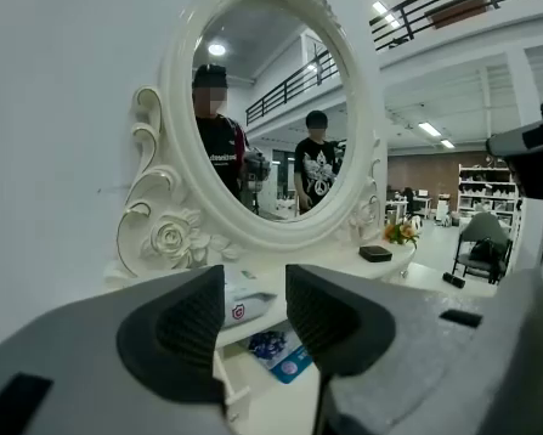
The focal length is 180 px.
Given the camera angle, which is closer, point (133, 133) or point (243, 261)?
point (133, 133)

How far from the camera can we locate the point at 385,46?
1852 millimetres

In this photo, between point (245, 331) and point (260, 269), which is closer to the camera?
point (245, 331)

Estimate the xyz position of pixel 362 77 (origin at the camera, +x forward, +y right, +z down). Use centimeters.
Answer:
(41.2, 28.1, -39.2)

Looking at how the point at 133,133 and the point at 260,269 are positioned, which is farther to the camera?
the point at 260,269

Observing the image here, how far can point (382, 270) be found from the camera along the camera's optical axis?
399 millimetres

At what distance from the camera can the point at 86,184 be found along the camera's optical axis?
19.0cm

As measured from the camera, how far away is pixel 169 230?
25.3 centimetres

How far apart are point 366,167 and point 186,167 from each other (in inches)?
17.91

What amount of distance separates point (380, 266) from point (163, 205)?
18.54 inches

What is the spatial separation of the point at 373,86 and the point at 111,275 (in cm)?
86.0

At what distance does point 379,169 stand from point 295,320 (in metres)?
0.62

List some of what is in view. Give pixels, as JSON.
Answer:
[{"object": "blue packet", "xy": [281, 359]}]

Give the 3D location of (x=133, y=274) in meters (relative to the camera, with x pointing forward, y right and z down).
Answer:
(0.246, -0.213, 0.099)

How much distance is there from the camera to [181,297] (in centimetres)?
6.6

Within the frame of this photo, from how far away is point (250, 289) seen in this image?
0.802ft

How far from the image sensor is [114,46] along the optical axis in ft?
0.47

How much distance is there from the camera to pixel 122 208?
224mm
